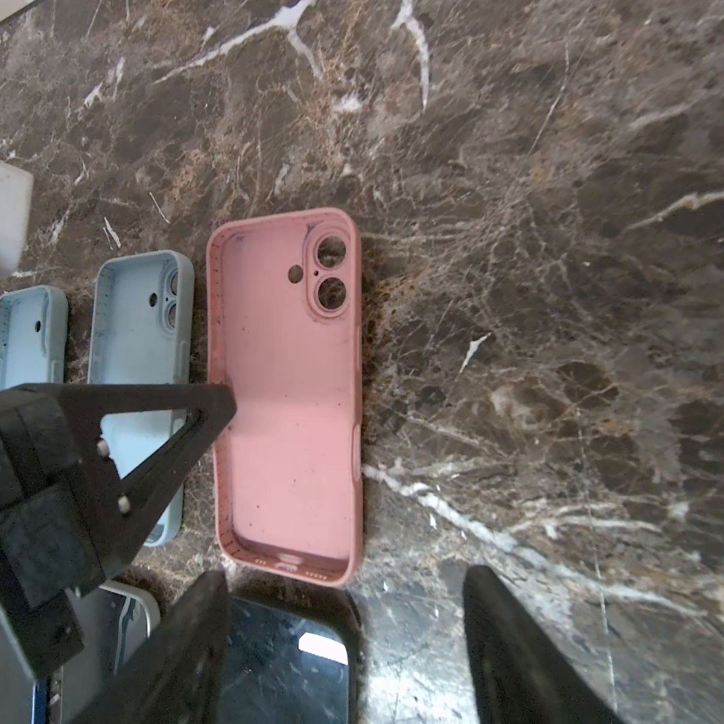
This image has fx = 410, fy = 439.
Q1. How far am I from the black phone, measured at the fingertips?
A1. 0.115 meters

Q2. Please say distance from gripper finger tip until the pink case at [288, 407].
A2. 0.104 meters

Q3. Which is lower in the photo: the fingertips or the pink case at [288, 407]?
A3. the fingertips

